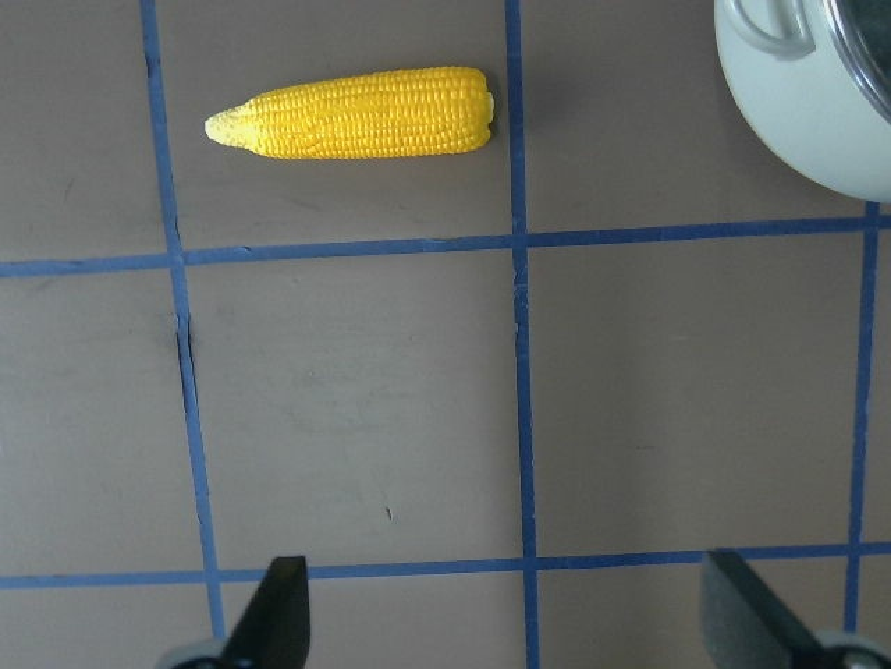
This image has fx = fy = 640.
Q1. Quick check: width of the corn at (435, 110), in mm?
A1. 47 millimetres.

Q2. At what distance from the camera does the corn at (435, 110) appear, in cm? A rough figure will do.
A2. 39 centimetres.

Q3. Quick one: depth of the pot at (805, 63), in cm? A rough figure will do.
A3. 32 centimetres.

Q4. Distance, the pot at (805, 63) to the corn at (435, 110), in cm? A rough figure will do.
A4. 20 centimetres.

